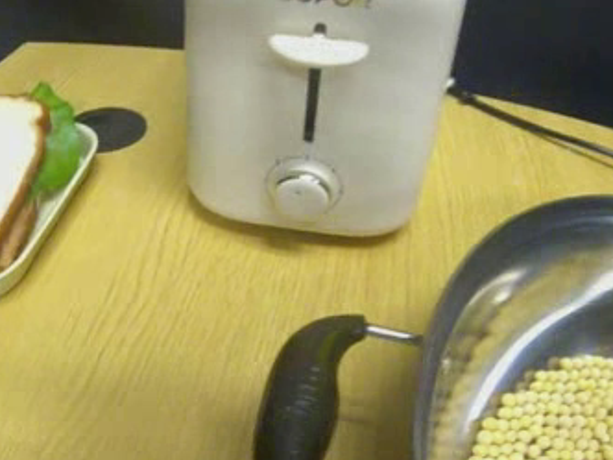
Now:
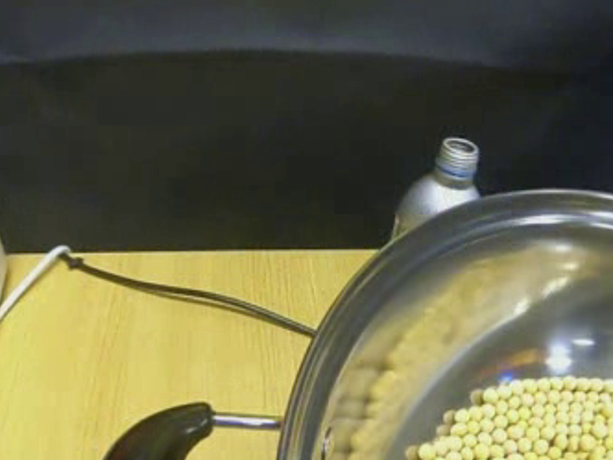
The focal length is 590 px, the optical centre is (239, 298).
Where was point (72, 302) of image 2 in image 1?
[482, 136]
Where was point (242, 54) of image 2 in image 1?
out of view
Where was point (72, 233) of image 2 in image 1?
hidden
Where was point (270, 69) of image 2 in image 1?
out of view
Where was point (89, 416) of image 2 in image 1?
hidden
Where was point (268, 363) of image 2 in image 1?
out of view
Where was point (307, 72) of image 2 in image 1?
out of view
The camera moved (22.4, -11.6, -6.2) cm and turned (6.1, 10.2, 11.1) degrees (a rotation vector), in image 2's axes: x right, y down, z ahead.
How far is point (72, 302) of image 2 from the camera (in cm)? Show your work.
In image 1: (482, 136)
Lens distortion: too large to triangulate
Depth by eye ≈ 48.9 cm
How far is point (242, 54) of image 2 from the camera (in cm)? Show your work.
In image 1: out of view, so can't triangulate
Depth by eye ≈ 53.8 cm
